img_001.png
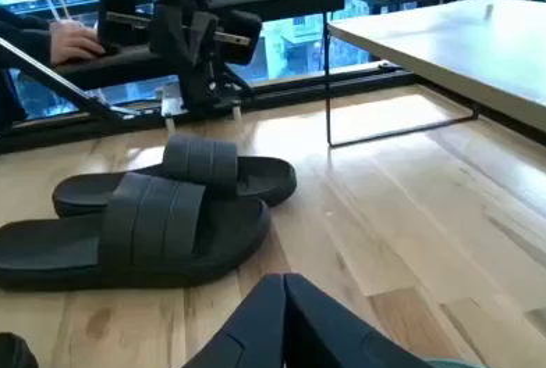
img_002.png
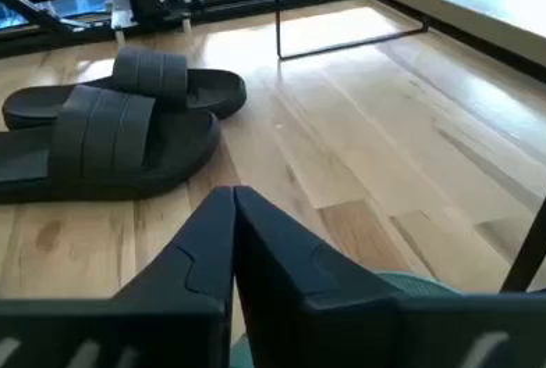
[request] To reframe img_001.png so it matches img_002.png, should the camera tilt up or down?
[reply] down
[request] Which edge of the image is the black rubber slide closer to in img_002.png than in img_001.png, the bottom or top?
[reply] top
